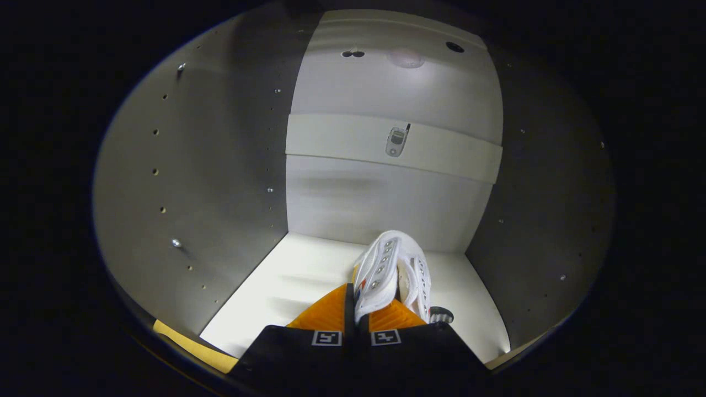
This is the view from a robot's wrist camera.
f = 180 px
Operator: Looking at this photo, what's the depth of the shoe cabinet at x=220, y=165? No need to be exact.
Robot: About 0.13 m.
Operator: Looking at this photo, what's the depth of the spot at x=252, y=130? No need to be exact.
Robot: About 0.17 m.
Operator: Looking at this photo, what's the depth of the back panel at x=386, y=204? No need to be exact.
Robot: About 0.27 m.
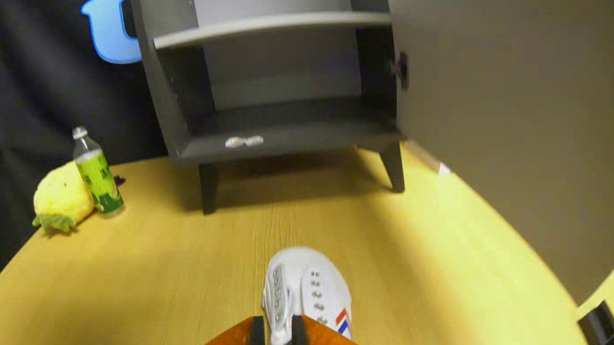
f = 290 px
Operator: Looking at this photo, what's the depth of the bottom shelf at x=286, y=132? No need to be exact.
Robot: About 0.47 m.
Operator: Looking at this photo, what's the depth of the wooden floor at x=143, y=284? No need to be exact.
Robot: About 0.33 m.
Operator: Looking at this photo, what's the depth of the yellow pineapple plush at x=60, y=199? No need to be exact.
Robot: About 0.43 m.
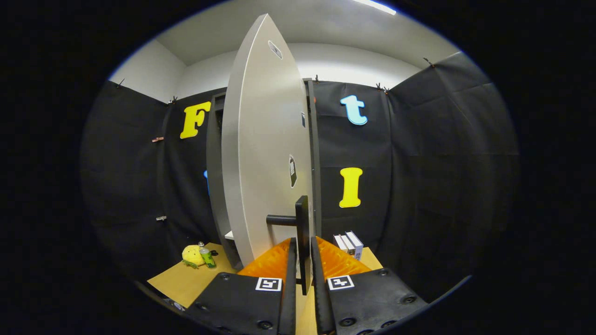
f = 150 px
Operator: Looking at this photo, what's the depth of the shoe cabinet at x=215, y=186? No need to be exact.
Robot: About 0.47 m.
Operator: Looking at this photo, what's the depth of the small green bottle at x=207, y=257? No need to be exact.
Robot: About 0.55 m.
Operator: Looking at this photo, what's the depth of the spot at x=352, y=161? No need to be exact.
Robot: About 0.92 m.
